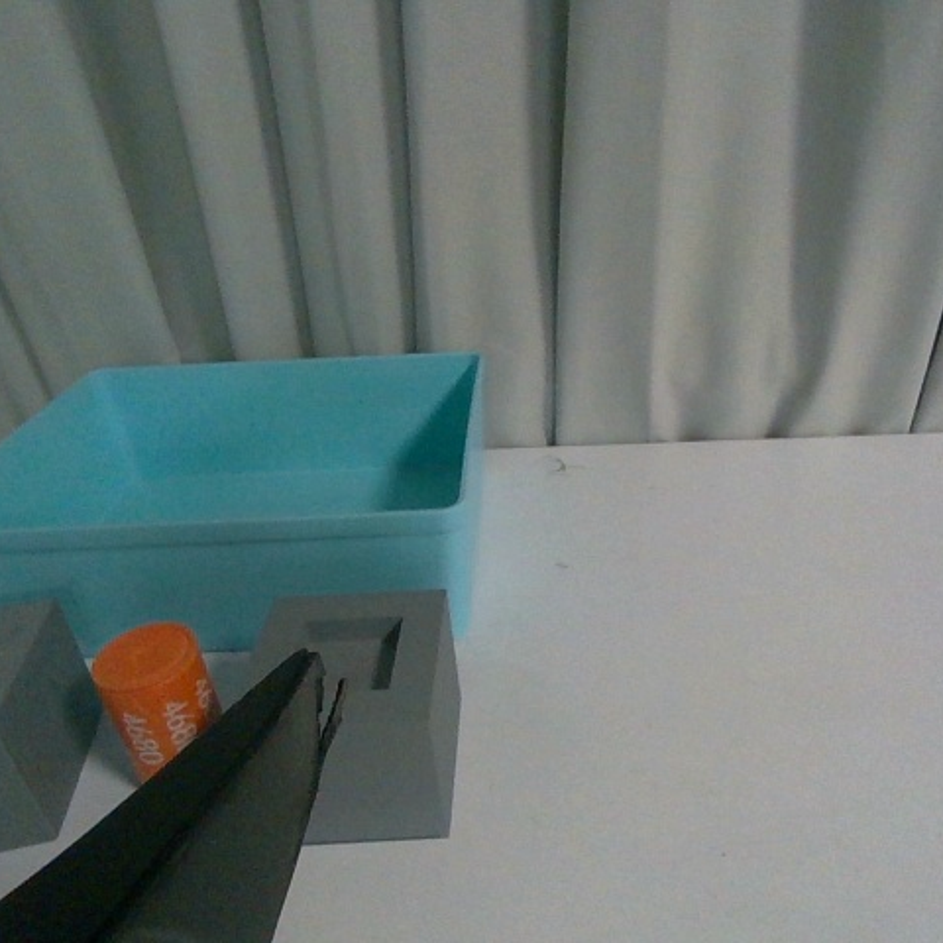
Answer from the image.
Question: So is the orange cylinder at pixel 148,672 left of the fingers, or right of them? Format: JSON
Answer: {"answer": "left"}

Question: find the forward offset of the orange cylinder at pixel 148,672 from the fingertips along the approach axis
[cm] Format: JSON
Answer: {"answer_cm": 18.7}

